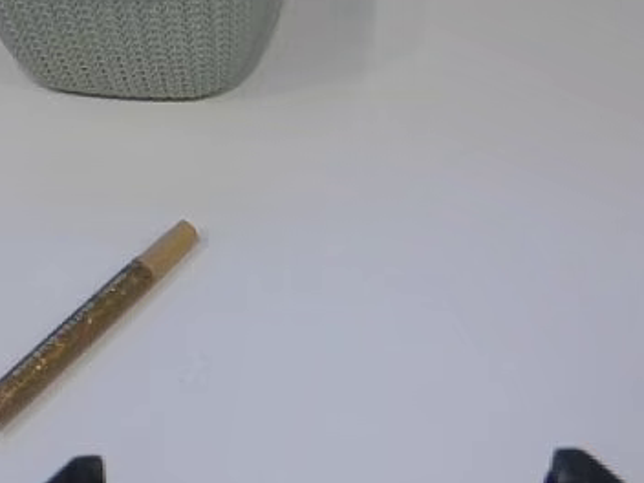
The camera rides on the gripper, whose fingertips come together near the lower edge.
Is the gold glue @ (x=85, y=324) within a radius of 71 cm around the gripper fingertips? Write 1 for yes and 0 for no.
1

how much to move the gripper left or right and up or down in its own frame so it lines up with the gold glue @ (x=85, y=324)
left: 9.8 cm, down: 10.2 cm

